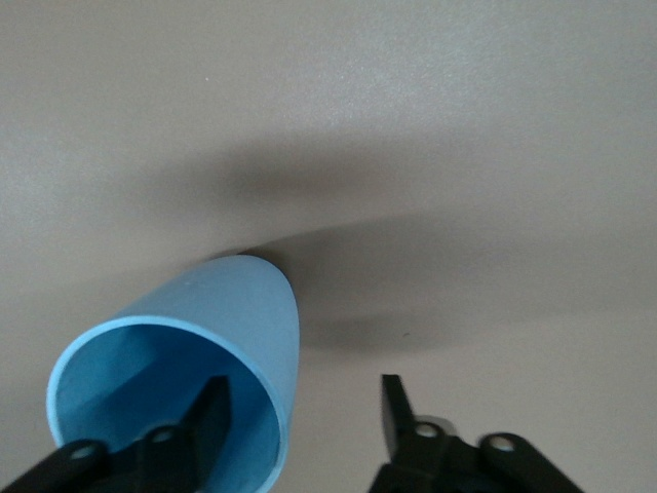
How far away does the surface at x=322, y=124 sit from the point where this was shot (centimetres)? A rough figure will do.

20 cm.

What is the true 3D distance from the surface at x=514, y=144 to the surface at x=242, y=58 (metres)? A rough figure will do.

0.14 m.

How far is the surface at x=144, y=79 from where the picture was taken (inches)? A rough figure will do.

8 in.

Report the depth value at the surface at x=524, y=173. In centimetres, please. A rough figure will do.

20 cm.

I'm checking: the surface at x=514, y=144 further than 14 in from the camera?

No.

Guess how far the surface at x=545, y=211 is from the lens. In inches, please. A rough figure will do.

8 in.

